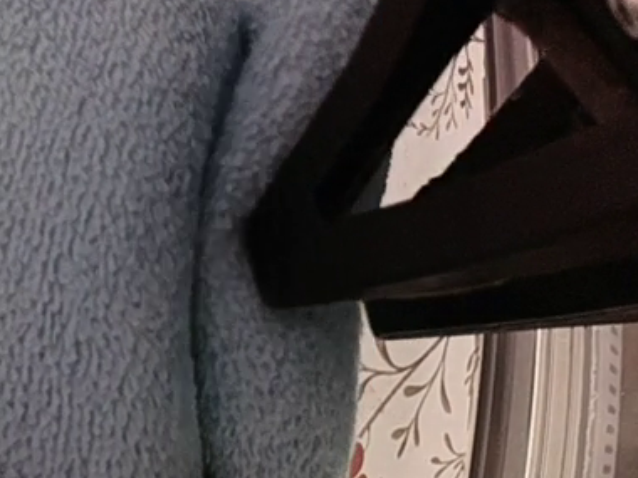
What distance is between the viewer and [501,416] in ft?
0.681

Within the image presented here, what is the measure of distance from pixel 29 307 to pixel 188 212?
30mm

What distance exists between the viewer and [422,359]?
15.5cm

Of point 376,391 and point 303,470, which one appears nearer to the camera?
point 303,470

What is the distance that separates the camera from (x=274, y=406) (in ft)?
0.282

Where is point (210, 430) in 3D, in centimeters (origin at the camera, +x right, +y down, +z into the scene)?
(-1.7, 3.0, 8.5)

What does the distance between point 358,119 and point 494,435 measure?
16.9 centimetres

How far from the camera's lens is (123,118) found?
82mm

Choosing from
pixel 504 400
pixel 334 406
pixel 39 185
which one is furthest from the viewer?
pixel 504 400

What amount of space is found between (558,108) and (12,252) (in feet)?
0.303

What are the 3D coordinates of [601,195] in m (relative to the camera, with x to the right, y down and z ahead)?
(0.028, -0.004, 0.052)

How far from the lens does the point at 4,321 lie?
0.067m

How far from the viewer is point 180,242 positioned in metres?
0.087

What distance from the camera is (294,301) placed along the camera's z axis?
80 millimetres

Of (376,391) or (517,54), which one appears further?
(517,54)

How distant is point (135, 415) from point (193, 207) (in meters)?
0.034

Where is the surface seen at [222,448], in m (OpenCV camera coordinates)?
(-0.015, 0.033, 0.084)

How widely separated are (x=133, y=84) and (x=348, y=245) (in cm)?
4.2

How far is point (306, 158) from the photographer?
0.269 feet

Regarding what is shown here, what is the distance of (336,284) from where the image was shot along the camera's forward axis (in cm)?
7.5

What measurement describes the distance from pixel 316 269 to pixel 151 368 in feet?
0.093

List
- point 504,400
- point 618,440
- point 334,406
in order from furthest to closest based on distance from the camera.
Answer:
point 618,440, point 504,400, point 334,406

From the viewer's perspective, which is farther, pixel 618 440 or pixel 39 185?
pixel 618 440
